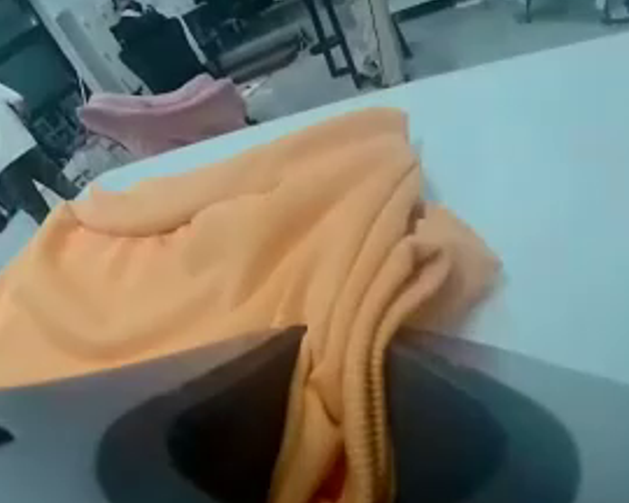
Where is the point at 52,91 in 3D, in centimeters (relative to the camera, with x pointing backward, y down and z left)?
(-343.3, -172.1, 322.5)

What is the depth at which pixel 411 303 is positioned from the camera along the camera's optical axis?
4.46 inches

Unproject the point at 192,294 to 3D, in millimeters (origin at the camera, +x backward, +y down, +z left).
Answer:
(-149, 19, 51)

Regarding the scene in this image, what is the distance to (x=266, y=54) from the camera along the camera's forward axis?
11.420 ft

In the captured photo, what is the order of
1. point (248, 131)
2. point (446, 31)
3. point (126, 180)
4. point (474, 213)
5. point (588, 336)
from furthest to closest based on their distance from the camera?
point (446, 31) > point (126, 180) > point (248, 131) > point (474, 213) > point (588, 336)

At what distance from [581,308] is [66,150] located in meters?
4.83

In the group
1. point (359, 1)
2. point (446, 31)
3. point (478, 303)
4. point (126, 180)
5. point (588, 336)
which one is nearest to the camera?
point (588, 336)

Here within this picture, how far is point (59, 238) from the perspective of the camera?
22.6 centimetres

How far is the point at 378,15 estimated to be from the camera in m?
1.51

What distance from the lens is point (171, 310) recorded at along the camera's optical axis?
150 millimetres

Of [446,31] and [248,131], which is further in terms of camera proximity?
[446,31]

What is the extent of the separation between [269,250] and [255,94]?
10.910 feet

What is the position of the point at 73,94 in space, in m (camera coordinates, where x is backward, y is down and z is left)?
(-3.638, -1.775, 3.062)

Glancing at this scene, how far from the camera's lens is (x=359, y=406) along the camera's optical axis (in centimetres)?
10.9

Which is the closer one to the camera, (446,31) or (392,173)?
(392,173)

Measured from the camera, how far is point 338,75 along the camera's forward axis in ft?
7.93

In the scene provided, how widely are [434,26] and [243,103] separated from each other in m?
1.73

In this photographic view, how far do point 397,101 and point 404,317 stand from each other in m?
0.19

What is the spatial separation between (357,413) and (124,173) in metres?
0.48

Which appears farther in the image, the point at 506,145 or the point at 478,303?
the point at 506,145

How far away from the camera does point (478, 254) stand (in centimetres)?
12.7

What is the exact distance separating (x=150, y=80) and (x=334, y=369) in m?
2.68

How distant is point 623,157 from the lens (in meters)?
0.12
